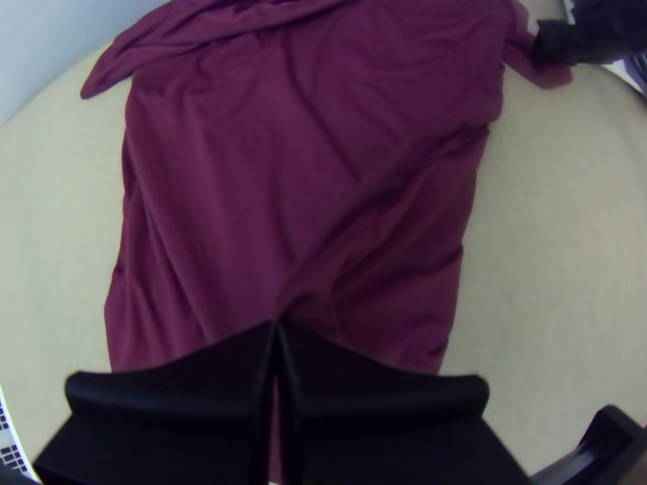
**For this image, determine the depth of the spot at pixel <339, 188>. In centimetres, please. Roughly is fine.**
23 cm

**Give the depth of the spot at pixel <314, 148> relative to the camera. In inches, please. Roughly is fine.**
9 in

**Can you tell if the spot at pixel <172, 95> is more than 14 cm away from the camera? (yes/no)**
yes

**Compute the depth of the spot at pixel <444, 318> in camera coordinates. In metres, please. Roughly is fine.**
0.22 m

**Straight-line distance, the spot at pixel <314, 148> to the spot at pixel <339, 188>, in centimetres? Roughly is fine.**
4 cm

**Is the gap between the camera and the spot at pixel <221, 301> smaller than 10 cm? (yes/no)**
no

